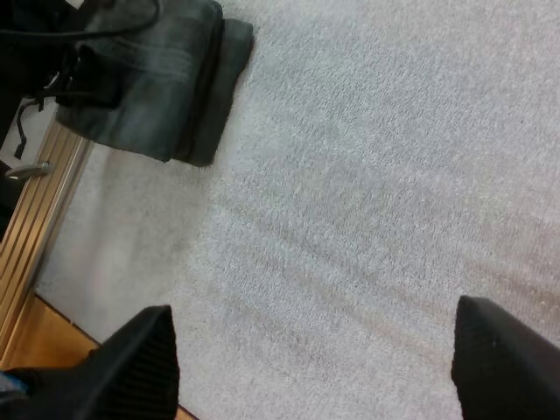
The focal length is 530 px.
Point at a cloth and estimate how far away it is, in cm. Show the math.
Location: (236, 48)
Edges: (192, 164), (243, 22)
Apparent size = sqrt((243 - 192)^2 + (164 - 22)^2) = 151 px
Actual size ≈ 14.9 cm
Depth = focal length * actual size / apparent size = 530 * 14.9 / 151 = 52.3 cm
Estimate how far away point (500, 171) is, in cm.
38.9
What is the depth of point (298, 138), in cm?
49.2
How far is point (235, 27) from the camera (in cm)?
52.4
